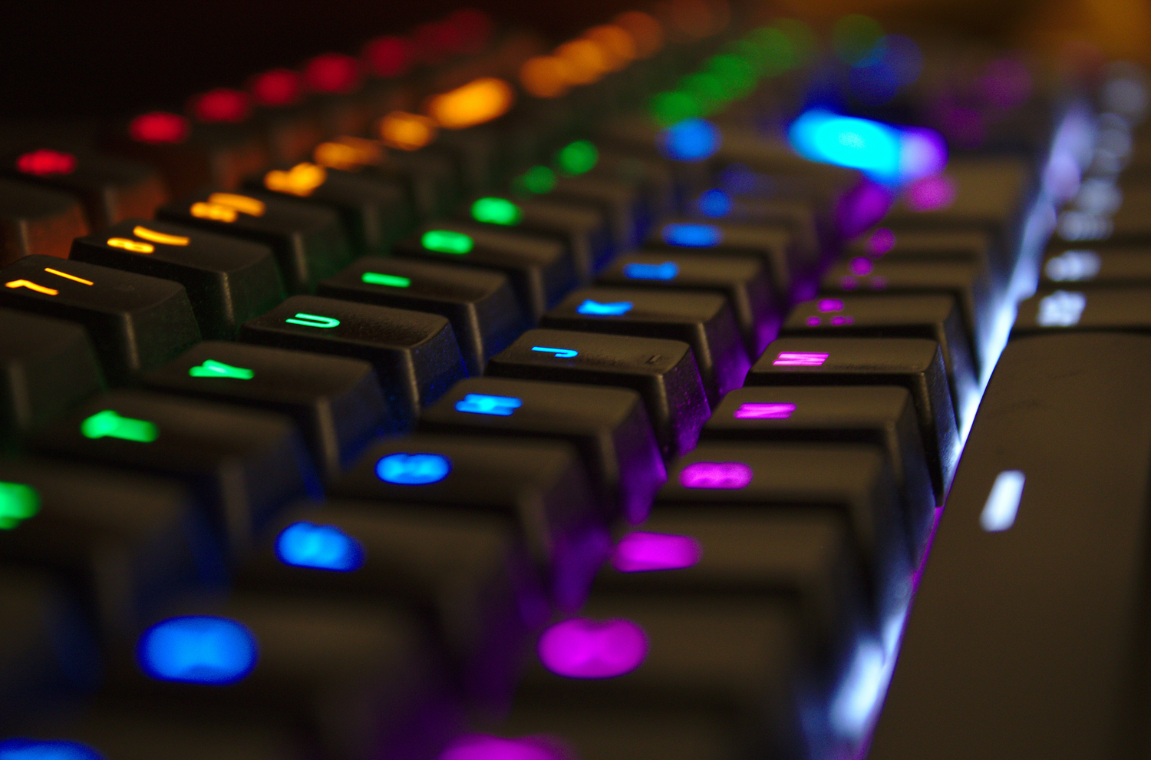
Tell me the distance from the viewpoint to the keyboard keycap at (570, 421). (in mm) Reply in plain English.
Along the camera's viewing axis, the keyboard keycap at (570, 421) is 108 mm out.
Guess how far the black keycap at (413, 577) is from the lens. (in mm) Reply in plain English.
The black keycap at (413, 577) appears at a camera distance of 93 mm.
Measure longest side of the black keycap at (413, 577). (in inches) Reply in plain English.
From one end to the other, the black keycap at (413, 577) is roughly 0.7 in.
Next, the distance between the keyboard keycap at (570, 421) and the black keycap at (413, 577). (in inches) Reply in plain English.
Measured in 3D, the distance from the keyboard keycap at (570, 421) to the black keycap at (413, 577) is 0.8 in.
